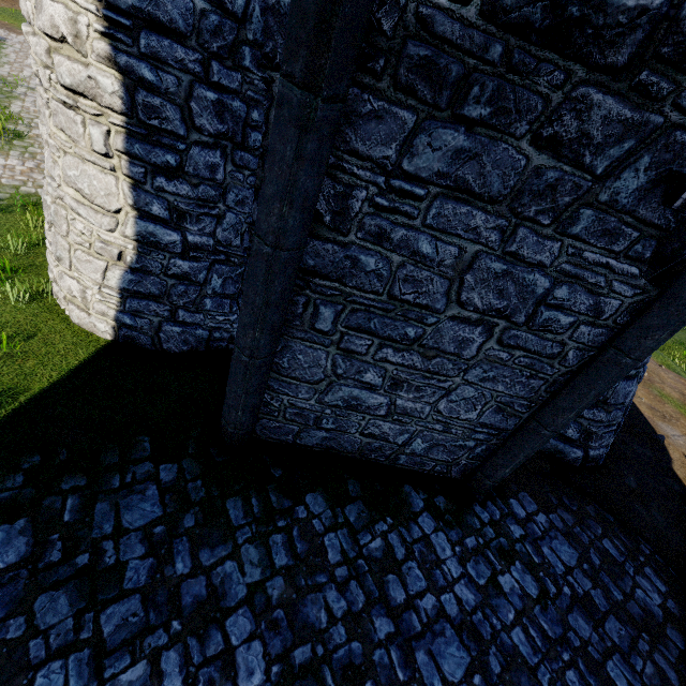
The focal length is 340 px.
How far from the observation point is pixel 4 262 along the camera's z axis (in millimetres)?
5781

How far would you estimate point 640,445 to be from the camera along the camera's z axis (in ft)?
27.3

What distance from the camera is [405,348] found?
4.00 m

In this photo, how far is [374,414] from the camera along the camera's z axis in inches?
186

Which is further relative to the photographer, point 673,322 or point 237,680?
point 673,322

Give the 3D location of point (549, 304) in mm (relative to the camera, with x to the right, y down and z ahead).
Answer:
(2167, -400, 3602)

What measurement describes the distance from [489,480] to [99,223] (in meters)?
6.84

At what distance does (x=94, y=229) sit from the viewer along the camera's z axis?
4.84 metres

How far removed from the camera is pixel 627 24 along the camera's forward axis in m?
2.01

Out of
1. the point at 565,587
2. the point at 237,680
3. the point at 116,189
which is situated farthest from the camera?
the point at 565,587

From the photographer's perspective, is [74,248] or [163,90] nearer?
[163,90]

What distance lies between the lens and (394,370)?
4207mm

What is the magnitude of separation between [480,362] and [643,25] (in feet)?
9.77

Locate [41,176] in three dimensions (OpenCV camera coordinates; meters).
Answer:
(-7.68, -4.24, 8.73)

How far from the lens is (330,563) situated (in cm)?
422

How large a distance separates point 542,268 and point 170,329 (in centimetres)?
533

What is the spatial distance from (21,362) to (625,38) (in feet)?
23.3

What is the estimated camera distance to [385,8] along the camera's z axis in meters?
2.09

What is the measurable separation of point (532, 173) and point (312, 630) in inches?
193

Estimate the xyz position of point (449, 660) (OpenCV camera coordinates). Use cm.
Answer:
(120, 359, 387)

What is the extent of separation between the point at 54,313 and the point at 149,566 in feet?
14.5

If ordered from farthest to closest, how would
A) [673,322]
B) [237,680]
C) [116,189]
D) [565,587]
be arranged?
1. [565,587]
2. [116,189]
3. [673,322]
4. [237,680]
